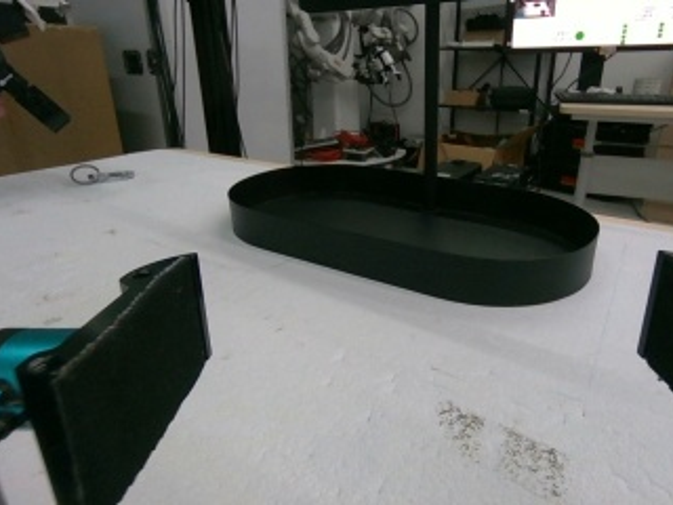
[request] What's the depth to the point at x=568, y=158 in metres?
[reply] 2.60 m.
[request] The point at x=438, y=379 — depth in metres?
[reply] 0.20 m.
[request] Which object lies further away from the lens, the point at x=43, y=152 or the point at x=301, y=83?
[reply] The point at x=301, y=83.
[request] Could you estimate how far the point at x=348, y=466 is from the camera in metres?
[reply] 0.16 m.
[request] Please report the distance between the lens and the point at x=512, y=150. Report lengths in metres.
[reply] 2.59 m.
